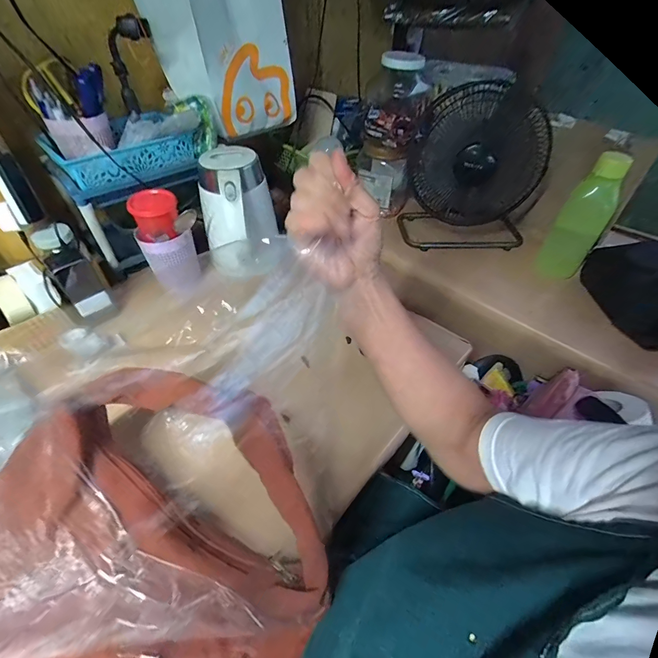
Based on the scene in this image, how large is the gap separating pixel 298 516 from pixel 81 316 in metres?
0.54

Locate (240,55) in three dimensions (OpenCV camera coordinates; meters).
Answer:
(-0.177, -0.549, 0.708)

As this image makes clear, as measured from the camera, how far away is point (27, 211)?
56.8 centimetres

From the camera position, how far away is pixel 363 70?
910mm

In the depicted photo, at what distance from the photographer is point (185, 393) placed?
400mm

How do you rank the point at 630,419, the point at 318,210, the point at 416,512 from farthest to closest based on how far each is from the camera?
the point at 630,419
the point at 416,512
the point at 318,210

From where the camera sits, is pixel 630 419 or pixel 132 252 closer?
pixel 630 419

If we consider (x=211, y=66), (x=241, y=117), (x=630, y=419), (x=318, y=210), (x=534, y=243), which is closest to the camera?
(x=318, y=210)

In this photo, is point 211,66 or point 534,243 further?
point 534,243

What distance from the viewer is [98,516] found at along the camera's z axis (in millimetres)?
336

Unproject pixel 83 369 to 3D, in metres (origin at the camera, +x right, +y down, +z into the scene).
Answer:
(-0.395, 0.066, 0.567)

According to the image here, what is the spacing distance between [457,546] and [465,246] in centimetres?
75.6

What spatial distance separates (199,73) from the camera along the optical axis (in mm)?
660

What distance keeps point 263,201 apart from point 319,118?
17.00 inches

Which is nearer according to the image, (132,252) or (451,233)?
(132,252)

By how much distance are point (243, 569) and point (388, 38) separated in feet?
4.40

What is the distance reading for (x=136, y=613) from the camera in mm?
289

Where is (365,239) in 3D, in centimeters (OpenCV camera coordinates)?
(3.2, -7.9, 31.2)

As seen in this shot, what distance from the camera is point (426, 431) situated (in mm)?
386

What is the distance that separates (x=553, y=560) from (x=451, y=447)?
166 millimetres

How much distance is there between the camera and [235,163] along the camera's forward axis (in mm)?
645

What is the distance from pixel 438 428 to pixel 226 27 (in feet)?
2.63

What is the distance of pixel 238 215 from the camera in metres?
0.61
